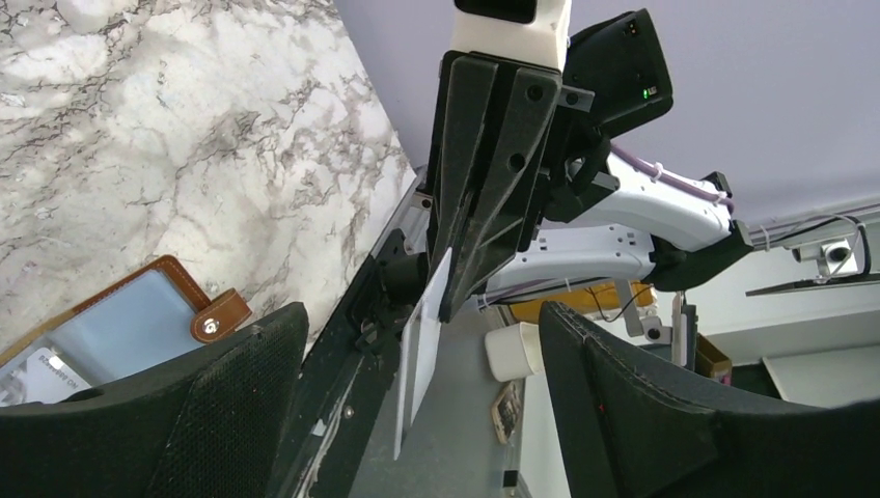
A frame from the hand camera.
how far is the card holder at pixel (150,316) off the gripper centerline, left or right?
Left: 0.166 m
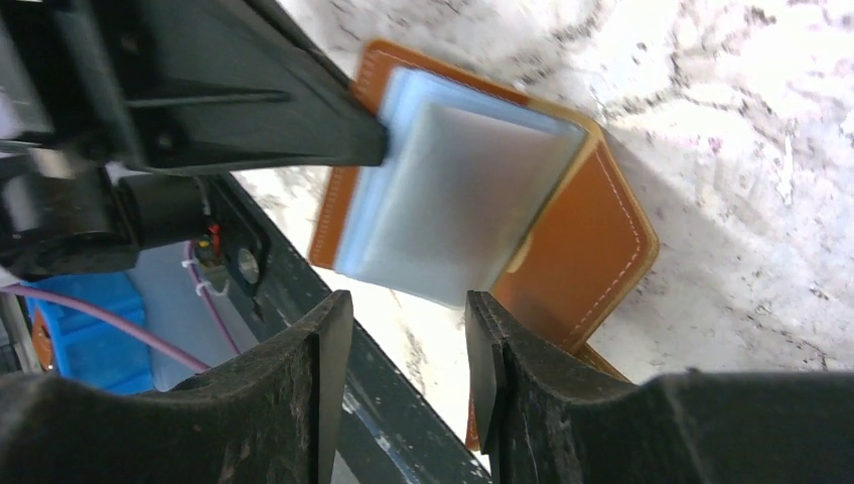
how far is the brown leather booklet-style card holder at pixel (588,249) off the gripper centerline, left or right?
Right: 0.059 m
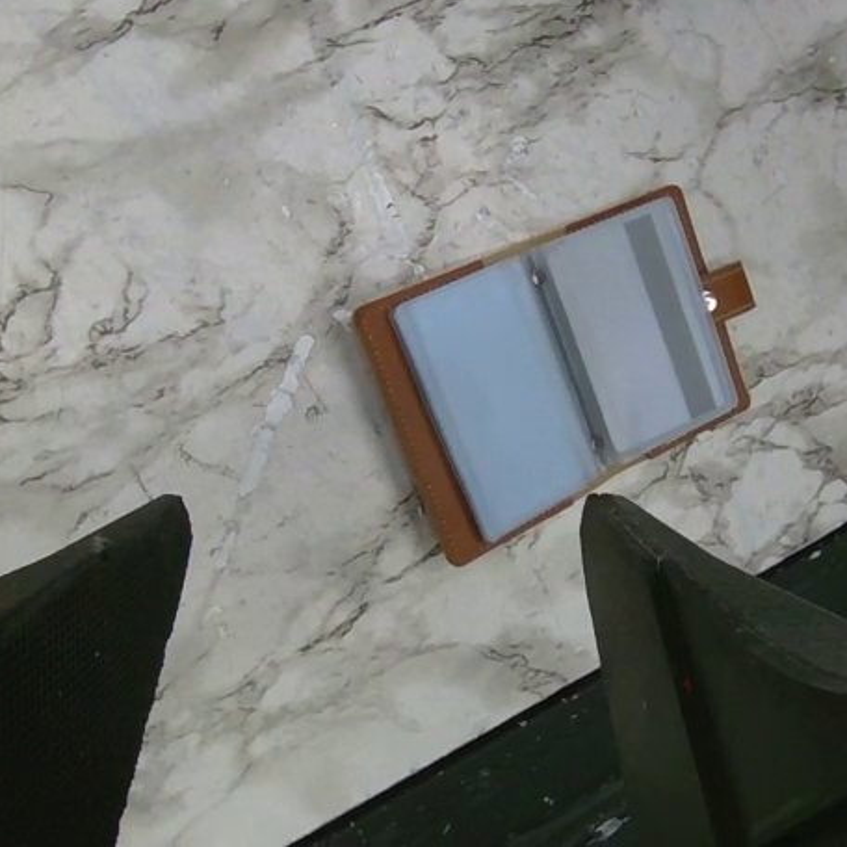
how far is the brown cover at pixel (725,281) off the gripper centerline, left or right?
Right: 0.137 m
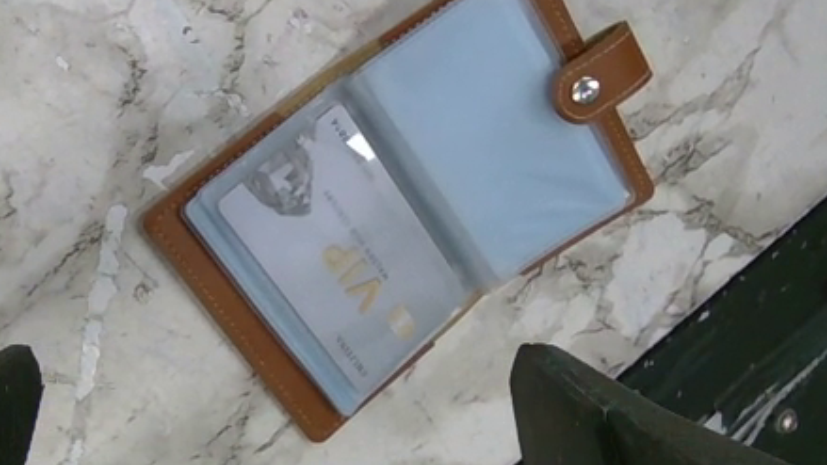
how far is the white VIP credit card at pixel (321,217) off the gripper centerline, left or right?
Right: 0.010 m
